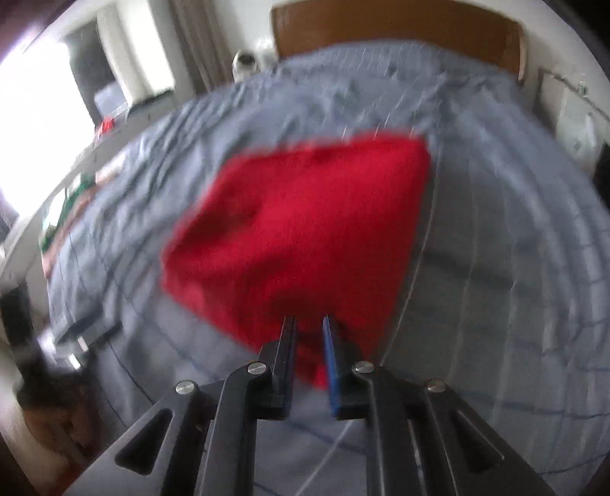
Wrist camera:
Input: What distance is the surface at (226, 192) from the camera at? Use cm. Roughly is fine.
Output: 21 centimetres
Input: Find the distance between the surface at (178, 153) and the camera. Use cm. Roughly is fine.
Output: 37 centimetres
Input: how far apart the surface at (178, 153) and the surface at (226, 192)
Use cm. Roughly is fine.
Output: 27 centimetres
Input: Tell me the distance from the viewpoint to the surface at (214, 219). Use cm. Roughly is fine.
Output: 19 centimetres
